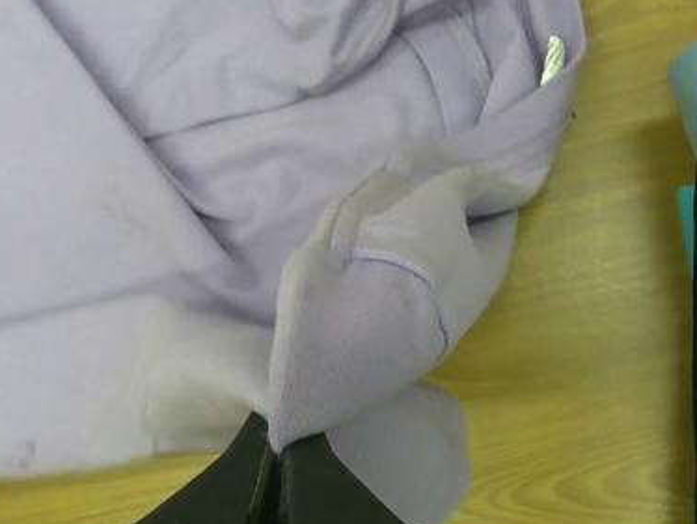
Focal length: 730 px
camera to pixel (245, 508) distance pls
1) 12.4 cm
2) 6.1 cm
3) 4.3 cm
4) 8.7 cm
4)

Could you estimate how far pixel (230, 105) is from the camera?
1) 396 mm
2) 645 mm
1)

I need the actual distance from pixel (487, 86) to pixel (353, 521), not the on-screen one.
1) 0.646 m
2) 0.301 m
2)

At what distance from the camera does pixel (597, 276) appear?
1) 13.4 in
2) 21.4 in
1)

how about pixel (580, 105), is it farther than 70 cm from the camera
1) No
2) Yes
1)

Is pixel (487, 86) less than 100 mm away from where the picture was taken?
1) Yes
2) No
2)

